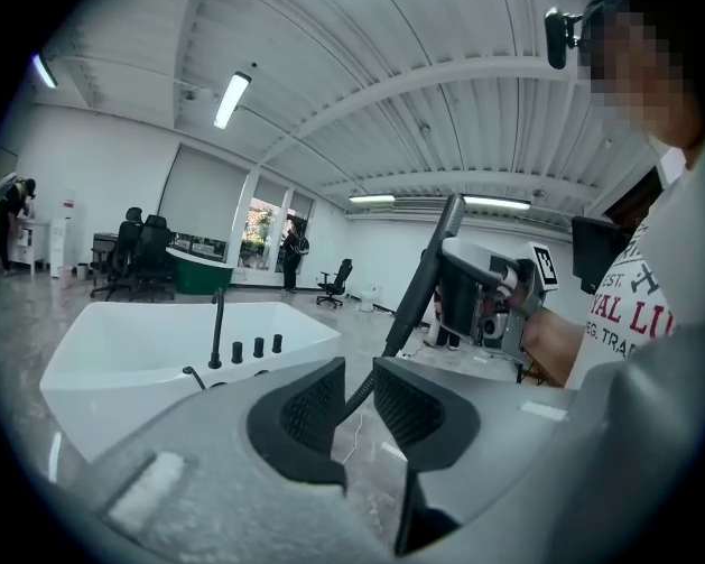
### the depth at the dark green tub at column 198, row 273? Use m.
2.15 m

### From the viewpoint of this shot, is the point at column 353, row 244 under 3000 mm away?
No

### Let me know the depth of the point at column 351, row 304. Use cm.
440 cm

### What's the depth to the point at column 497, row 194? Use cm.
219 cm

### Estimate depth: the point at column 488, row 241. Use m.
2.97 m

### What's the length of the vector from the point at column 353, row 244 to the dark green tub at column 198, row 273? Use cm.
398 cm

